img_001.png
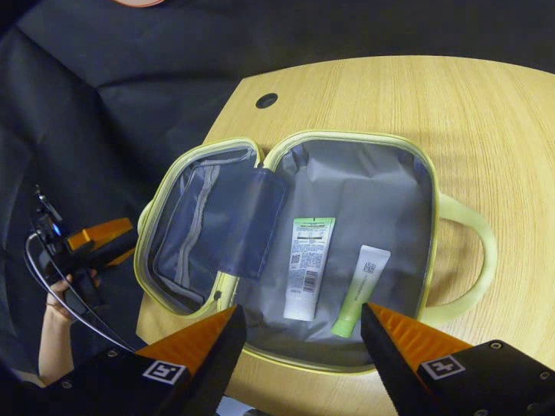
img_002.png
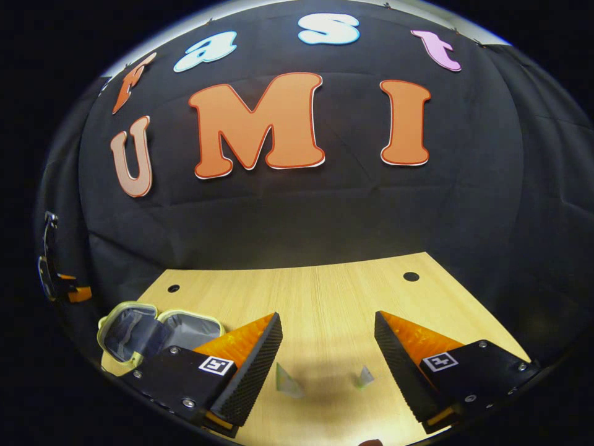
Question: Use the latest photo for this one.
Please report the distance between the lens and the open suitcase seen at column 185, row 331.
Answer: About 39 centimeters

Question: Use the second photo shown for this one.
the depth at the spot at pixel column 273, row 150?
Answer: About 48 centimeters

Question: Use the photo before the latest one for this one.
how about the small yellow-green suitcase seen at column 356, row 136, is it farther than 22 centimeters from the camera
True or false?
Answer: True

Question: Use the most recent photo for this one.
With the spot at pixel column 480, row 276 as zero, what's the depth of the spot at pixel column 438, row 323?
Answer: About -20 centimeters

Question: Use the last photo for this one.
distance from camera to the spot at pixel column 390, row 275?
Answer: About 57 centimeters

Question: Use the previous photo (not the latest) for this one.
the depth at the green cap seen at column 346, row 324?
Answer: About 25 centimeters

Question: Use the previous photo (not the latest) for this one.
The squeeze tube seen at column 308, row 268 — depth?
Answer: About 30 centimeters

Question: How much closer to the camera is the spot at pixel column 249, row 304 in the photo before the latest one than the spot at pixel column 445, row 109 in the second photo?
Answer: 8 centimeters

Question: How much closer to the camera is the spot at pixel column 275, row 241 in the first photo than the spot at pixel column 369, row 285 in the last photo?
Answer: 19 centimeters

